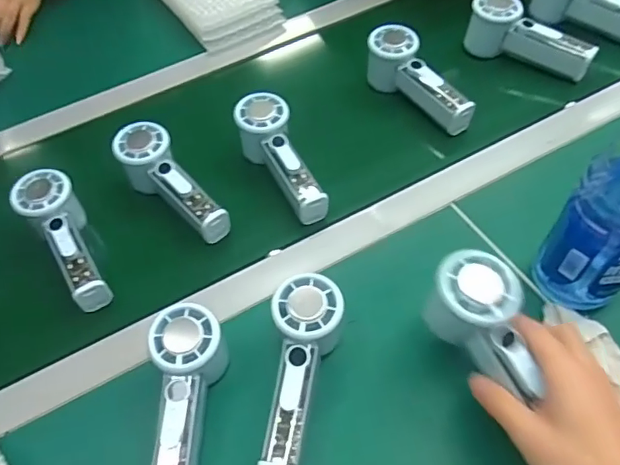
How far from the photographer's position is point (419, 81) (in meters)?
0.610

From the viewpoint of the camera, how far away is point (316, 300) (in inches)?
16.60

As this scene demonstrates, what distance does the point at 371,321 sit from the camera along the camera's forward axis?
472 mm

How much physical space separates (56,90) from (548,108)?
712mm

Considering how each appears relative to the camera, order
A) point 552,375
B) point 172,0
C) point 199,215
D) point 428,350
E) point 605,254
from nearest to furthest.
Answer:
point 552,375 < point 605,254 < point 428,350 < point 199,215 < point 172,0

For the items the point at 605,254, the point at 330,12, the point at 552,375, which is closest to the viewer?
the point at 552,375

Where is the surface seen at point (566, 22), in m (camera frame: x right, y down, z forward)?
(0.342, -0.280, 0.725)

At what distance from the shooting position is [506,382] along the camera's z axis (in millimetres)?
373

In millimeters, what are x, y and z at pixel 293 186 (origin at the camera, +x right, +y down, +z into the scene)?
(-18, -47, 536)

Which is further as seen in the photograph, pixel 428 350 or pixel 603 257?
pixel 428 350

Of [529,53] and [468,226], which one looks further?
[529,53]

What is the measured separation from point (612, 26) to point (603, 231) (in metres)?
0.430

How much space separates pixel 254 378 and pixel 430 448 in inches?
6.30

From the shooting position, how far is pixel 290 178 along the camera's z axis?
1.766 ft

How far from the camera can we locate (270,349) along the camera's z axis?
1.526ft

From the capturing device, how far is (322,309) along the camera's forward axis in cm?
41.8

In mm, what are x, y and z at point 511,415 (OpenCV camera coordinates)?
(133, 121, 347)

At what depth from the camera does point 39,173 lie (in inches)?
20.56

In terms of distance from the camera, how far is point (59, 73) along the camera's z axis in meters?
0.793

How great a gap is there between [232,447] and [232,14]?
55.6cm

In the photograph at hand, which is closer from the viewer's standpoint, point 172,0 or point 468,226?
point 468,226

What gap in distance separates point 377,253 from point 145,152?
0.861ft

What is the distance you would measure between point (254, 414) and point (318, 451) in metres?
0.063
